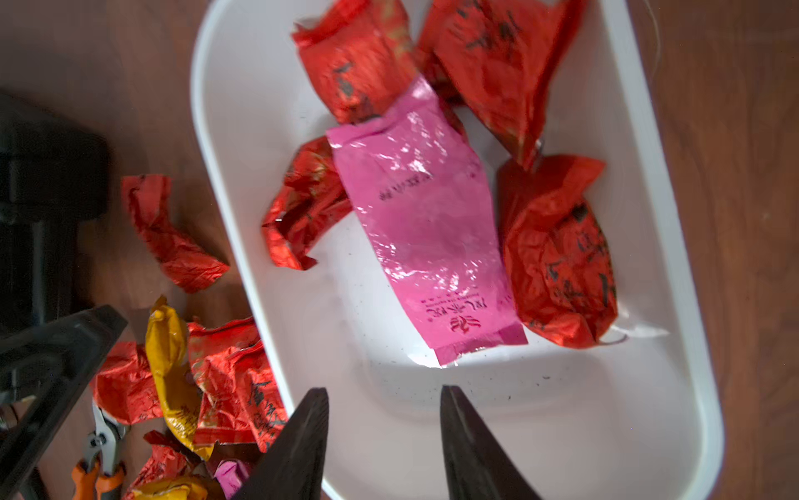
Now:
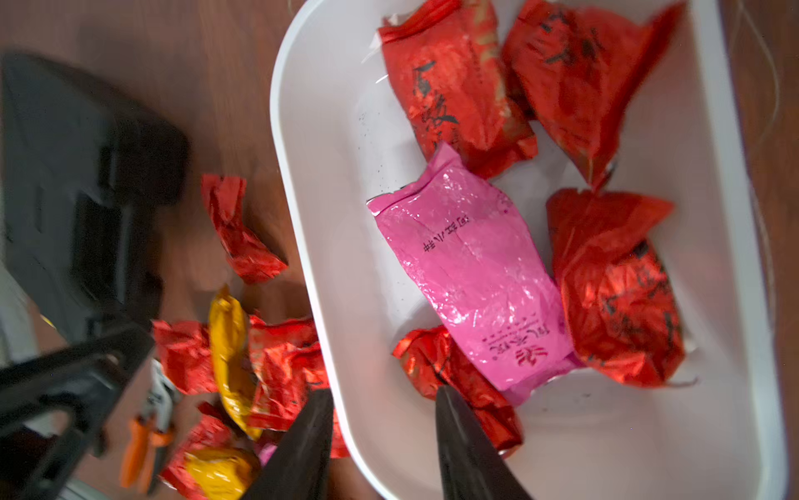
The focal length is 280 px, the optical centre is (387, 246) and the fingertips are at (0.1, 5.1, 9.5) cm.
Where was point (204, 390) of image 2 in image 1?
[150, 417]
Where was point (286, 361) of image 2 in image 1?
[231, 366]
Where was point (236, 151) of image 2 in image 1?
[162, 152]
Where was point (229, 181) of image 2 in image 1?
[150, 180]
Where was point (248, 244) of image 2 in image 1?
[180, 247]
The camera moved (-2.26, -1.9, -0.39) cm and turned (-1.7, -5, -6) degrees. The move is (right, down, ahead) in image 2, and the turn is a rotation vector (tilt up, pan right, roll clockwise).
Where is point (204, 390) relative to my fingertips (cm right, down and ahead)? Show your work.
Match in image 1: (150, 417)
Lens distortion: small
Corrected for the turn = (150, 417) rotated by (1.7, 5, 6) degrees = (178, 373)
Parallax in x = 178 − 204 = -26 px
Pixels from centre = 178 − 387 = -209 px
Depth = (focal length × move right − pixels from centre × move ahead) ÷ parallax = (280 × (-2.26) − (-209) × (-0.39)) ÷ (-26) = (-632.8 − 81.51) ÷ (-26) = -714.31 ÷ (-26) = 27.5 cm
Right of the camera ≈ -18.0 cm
Down from the camera ≈ 13.2 cm
Offset = (right, down, depth) − fingertips = (-18.0, 13.2, 27.5) − (0.1, 5.1, 9.5) = (-18.1, 8.1, 18.0) cm
Between the fingers? no
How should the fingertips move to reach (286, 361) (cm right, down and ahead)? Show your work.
Match in image 1: (231, 366)
Lens distortion: small
Corrected for the turn = (231, 366) rotated by (1.7, 5, 6) degrees = (253, 337)
Parallax in x = 253 − 286 = -33 px
Pixels from centre = 253 − 387 = -134 px
Depth = (focal length × move right − pixels from centre × move ahead) ÷ parallax = (280 × (-2.26) − (-134) × (-0.39)) ÷ (-33) = (-632.8 − 52.26) ÷ (-33) = -685.06 ÷ (-33) = 20.8 cm
Right of the camera ≈ -7.5 cm
Down from the camera ≈ 7.9 cm
Offset = (right, down, depth) − fingertips = (-7.5, 7.9, 20.8) − (0.1, 5.1, 9.5) = (-7.6, 2.8, 11.3) cm
Between the fingers? no
